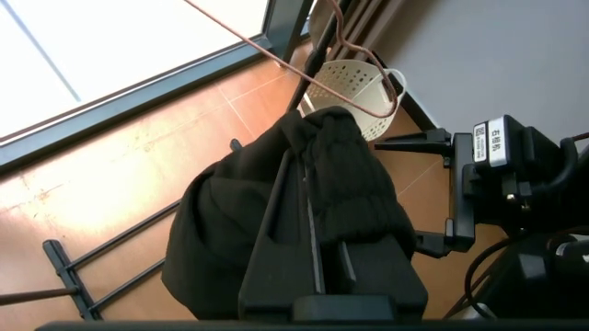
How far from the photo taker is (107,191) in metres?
1.202

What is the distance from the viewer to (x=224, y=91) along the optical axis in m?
1.474

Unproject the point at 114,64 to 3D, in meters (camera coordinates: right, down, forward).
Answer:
(-0.728, -0.423, 1.239)

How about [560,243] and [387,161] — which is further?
[387,161]

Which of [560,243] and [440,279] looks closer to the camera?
[560,243]

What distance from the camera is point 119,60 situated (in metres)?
1.232

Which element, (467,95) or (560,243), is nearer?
(560,243)

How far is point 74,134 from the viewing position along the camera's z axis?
47.53 inches

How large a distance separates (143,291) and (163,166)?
1.620 ft

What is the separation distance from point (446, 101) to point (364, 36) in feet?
1.654

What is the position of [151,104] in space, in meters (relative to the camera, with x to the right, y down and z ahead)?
(-0.622, -0.280, 1.343)

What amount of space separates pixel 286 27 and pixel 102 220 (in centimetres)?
112.4

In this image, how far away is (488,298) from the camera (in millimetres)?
440

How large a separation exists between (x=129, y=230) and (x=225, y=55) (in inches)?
36.11

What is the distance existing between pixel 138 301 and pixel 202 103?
86.7cm

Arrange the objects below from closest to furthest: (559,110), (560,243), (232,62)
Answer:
(560,243), (559,110), (232,62)

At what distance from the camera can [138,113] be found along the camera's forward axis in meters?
1.337

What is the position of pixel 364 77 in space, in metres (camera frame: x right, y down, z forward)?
(0.322, -0.390, 1.315)

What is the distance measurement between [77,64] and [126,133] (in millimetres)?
309

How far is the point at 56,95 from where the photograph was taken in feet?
3.908

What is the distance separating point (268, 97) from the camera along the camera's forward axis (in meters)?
1.518

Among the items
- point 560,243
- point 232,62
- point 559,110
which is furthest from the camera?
point 232,62

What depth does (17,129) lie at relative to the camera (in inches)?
46.43
